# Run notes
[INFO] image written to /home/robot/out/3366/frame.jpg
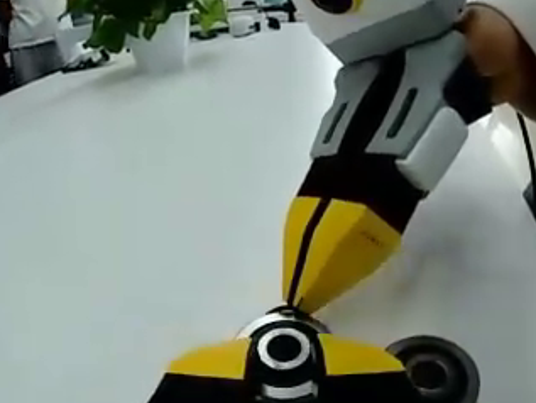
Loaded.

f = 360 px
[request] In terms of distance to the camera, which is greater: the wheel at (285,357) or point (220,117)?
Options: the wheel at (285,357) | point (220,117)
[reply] point (220,117)
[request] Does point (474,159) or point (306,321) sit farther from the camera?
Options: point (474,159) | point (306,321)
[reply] point (474,159)
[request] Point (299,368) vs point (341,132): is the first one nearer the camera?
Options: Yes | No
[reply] Yes
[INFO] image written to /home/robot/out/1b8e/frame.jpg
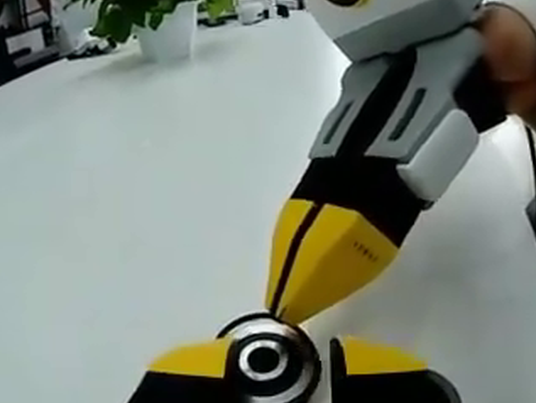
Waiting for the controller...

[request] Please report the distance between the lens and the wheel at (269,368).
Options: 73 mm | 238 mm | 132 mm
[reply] 132 mm
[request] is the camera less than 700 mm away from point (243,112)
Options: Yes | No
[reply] Yes
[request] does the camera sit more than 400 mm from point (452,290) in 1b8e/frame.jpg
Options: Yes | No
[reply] No
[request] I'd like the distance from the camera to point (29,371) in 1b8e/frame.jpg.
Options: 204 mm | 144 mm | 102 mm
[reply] 144 mm
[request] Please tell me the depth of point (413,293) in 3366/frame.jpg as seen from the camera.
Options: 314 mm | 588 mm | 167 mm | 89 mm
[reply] 167 mm
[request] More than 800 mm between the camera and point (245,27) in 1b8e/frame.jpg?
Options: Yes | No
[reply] Yes
